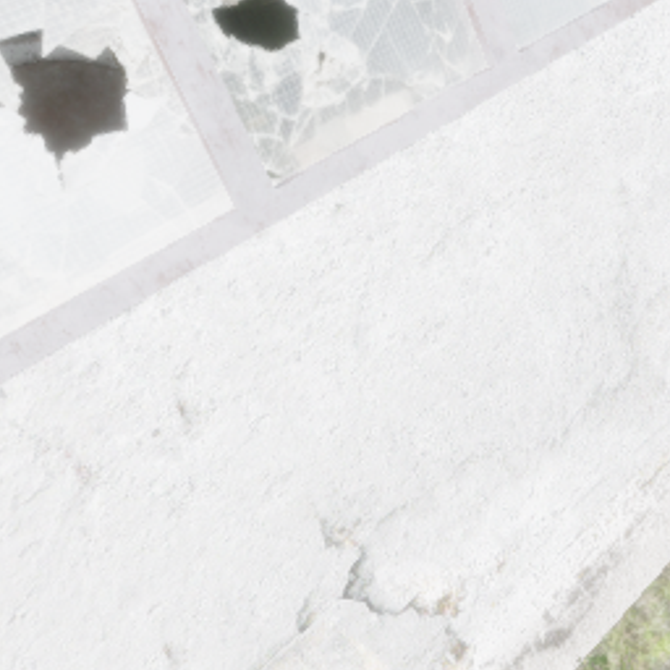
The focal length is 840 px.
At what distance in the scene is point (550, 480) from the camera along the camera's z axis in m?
4.05

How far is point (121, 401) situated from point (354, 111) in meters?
10.8

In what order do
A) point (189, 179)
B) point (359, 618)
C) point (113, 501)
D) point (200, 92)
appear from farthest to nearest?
point (189, 179)
point (359, 618)
point (113, 501)
point (200, 92)

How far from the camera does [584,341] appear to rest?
398 centimetres

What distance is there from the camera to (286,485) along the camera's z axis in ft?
11.3

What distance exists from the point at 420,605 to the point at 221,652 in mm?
851

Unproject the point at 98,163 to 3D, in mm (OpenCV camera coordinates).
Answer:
(-2428, -1878, 9163)

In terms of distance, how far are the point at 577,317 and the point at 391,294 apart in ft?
3.41

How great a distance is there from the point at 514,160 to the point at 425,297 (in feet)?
2.38

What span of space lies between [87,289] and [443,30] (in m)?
9.26

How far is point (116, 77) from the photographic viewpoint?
9.01 meters

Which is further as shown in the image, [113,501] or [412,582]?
[412,582]

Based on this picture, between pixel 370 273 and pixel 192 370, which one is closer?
pixel 192 370

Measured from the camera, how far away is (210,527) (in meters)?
3.33

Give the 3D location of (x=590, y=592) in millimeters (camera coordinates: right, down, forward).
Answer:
(1282, 1223, 4316)

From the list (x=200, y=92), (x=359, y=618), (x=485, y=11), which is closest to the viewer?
(x=200, y=92)

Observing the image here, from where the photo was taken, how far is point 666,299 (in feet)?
13.7

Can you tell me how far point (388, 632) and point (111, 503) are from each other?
4.39 ft

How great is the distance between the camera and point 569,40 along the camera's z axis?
11.8 feet

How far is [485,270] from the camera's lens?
11.9 ft

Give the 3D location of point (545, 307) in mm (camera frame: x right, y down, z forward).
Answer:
(982, -138, 3825)

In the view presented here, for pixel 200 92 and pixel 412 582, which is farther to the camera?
pixel 412 582

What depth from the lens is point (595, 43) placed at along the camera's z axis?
3.63m
